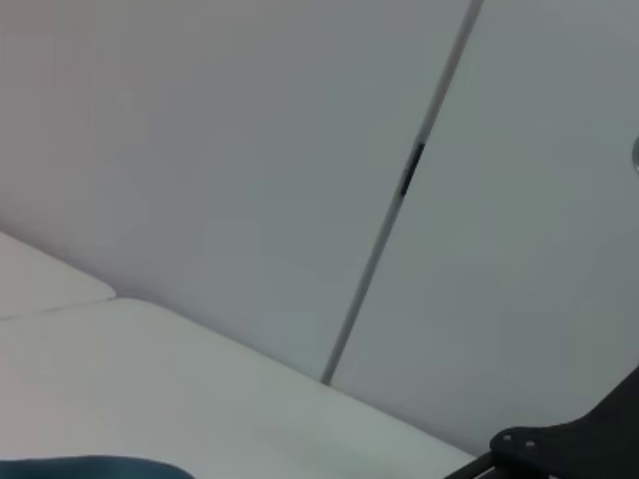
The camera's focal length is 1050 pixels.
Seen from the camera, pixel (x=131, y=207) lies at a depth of 89.0 cm.
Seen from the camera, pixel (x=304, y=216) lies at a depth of 84.3 cm.
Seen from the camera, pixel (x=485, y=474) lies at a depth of 36.7 cm.
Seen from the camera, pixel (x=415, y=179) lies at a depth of 81.4 cm.
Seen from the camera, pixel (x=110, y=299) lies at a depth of 84.1 cm.
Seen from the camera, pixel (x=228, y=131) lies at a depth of 85.9 cm.
